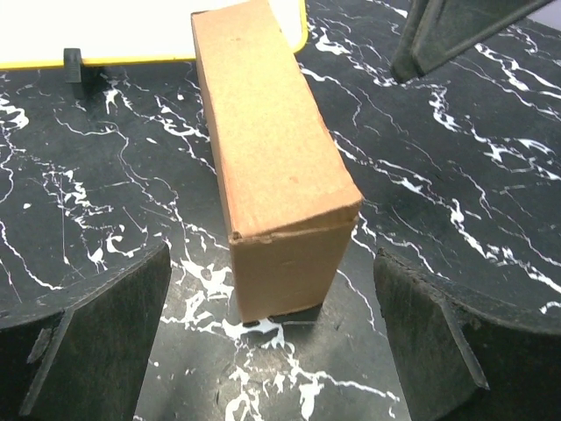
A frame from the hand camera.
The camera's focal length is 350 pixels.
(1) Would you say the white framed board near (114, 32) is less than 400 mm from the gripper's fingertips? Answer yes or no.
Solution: yes
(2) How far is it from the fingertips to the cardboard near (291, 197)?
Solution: about 30 mm
